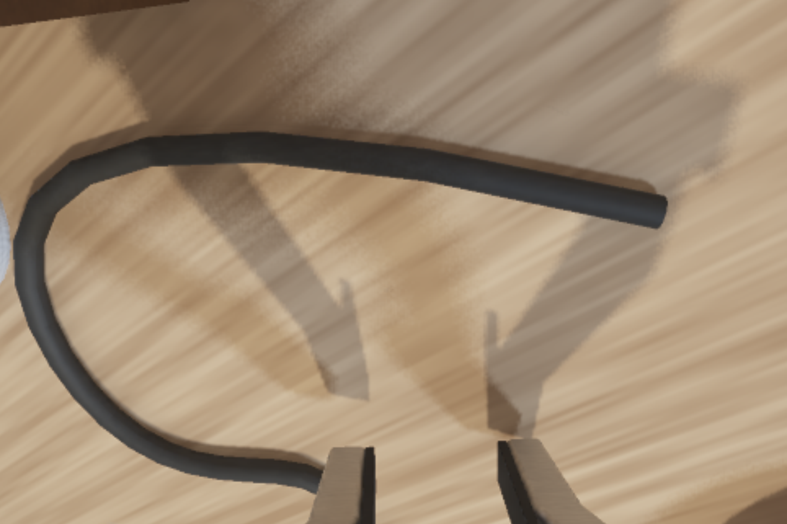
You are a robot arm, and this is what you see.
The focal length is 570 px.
Q: Could you tell me how far to the left or right the spot at pixel <226, 296> is from the fingers? (in mm) No need to be exact.
A: 49 mm to the left
Q: In this wrist-cam shot, should you move up or down to point straight at the spot at pixel <226, 296>?
A: Up
Q: Tool tip moves 30 mm along its heading. Still short of the spot at pixel <226, 296> afterwards? Write 1 for yes and 0 for no.
A: 0
